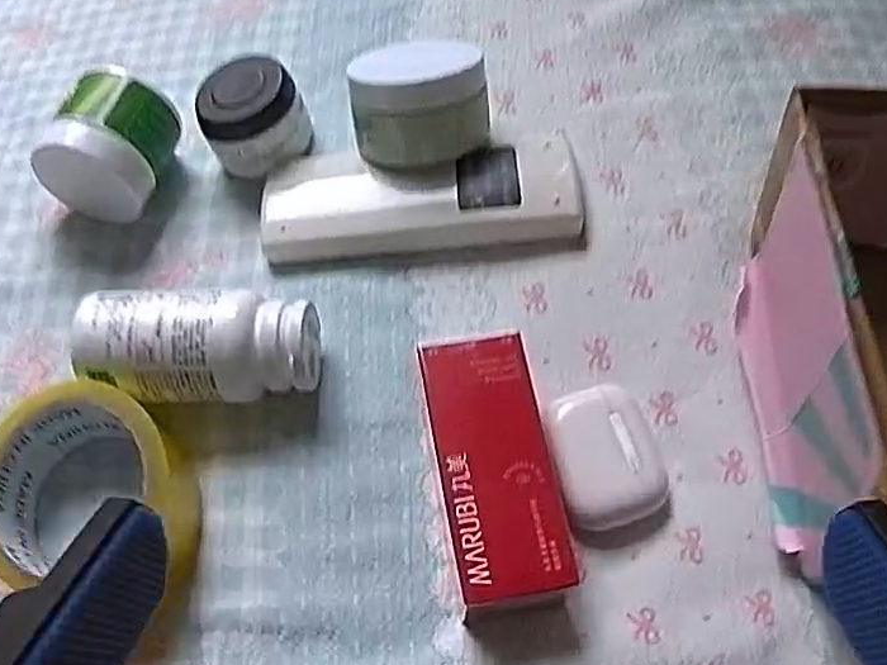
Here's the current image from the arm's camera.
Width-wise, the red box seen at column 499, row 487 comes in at 4.1 cm.
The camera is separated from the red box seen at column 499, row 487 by 27.1 cm.
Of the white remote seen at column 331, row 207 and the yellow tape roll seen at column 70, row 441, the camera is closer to the yellow tape roll.
